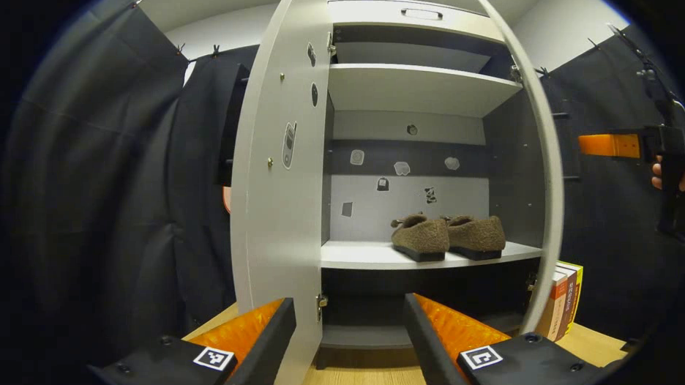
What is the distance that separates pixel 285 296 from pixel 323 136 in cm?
34.8

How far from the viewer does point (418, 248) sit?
0.45 metres

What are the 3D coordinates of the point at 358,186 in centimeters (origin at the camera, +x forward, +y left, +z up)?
(78.7, -5.5, 2.4)

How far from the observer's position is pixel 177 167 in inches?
34.50

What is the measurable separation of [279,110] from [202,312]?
1.25m

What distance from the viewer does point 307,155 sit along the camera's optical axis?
36.3cm

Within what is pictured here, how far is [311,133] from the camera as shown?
37.8cm

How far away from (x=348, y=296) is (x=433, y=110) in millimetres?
790

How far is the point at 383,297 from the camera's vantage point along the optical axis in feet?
2.35

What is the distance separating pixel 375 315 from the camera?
23.42 inches

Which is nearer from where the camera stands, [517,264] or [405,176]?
[517,264]

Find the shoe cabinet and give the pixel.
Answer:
[423, 15]

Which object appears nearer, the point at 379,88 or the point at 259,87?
the point at 259,87

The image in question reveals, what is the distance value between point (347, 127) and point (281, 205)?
603 millimetres

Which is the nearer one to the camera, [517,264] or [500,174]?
[517,264]

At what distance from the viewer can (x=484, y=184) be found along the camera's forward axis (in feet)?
2.42

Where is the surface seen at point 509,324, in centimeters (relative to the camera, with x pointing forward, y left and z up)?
(41.0, -44.6, -40.3)

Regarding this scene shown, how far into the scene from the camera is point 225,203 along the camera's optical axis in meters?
0.98
